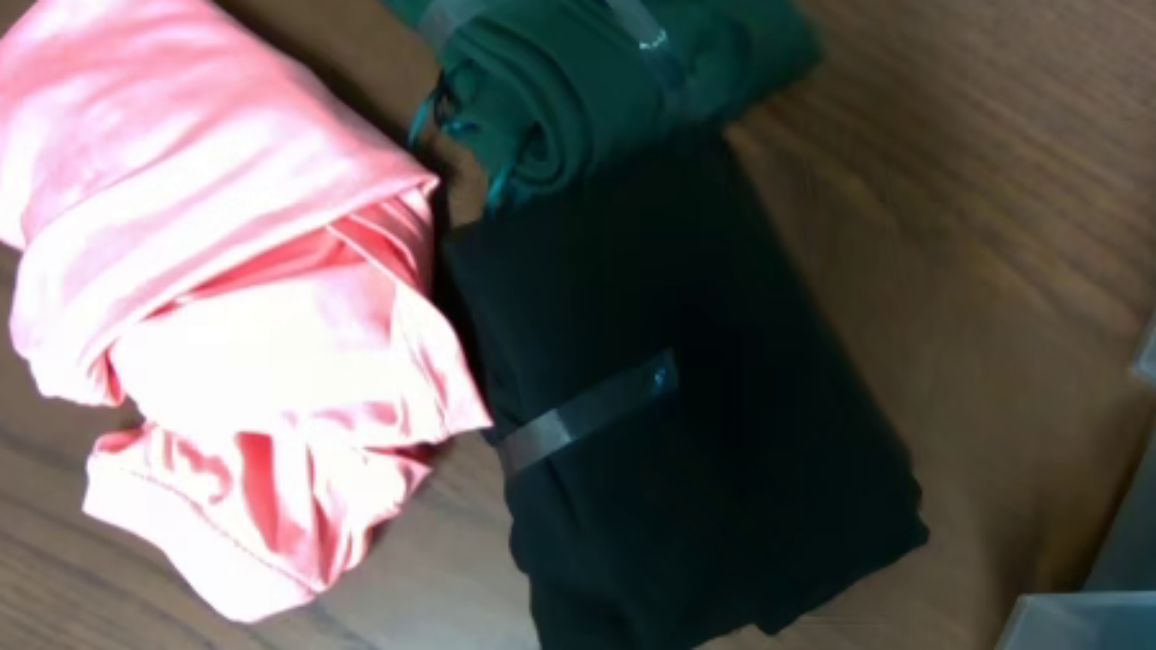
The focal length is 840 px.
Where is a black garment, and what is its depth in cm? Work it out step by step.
Position in the image: (710, 512)
Edges: (583, 185), (748, 622)
Size in pixels = sqrt((748 - 583)^2 + (622 - 185)^2) = 467 px
True size ≈ 16.0 cm
Distance = focal length * true size / size in pixels = 840 * 16.0 / 467 = 28.8 cm
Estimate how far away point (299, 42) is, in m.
0.33
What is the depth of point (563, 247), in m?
0.29
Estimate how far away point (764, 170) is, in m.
0.34
